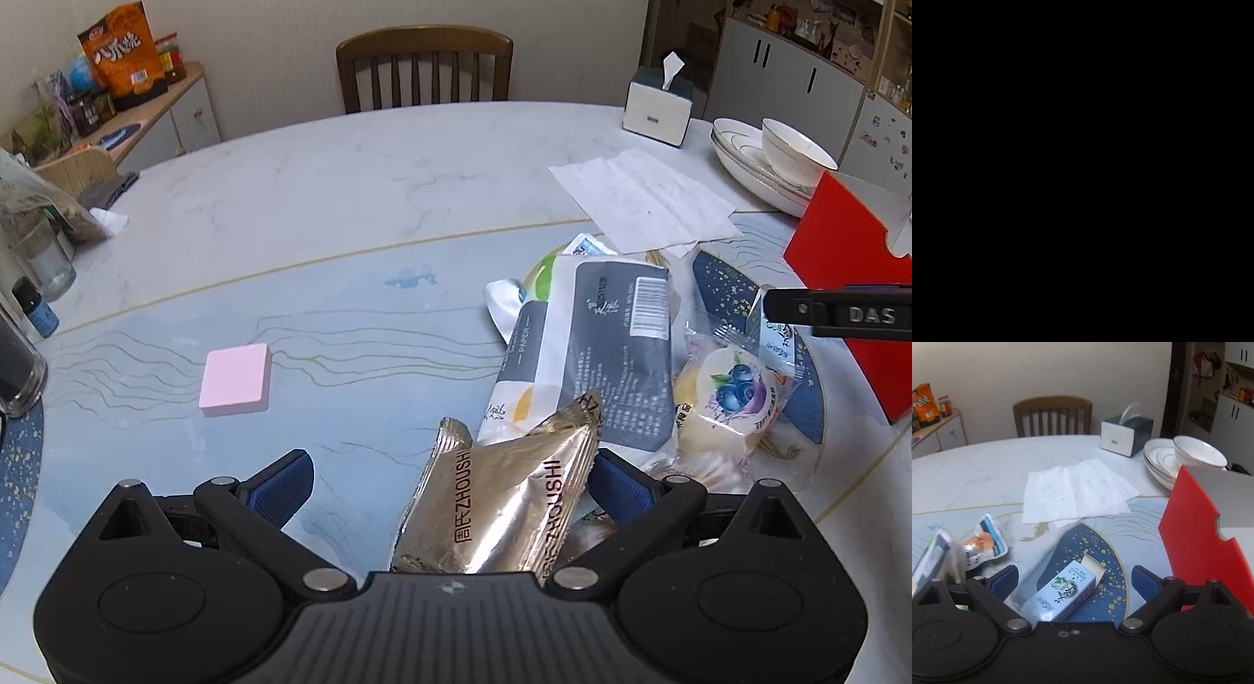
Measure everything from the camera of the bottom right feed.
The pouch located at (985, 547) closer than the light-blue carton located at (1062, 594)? nope
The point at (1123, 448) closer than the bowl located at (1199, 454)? nope
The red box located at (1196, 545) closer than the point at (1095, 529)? yep
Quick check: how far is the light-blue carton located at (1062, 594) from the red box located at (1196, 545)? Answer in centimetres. 14.5
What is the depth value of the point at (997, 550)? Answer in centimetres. 22.9
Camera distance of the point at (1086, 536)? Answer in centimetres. 27.0
